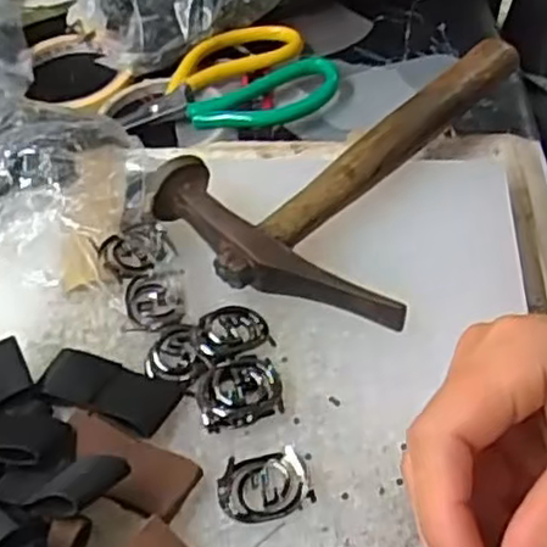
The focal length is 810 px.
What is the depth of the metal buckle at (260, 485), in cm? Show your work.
Endpoints: (217, 497), (309, 477)
True size ≈ 3.6 cm
Size in pixels = √((309 - 217)² + (497 - 477)²) = 94 px
Distance from the camera = focal length × true size / size in pixels = 810 × 3.6 / 94 = 31.0 cm
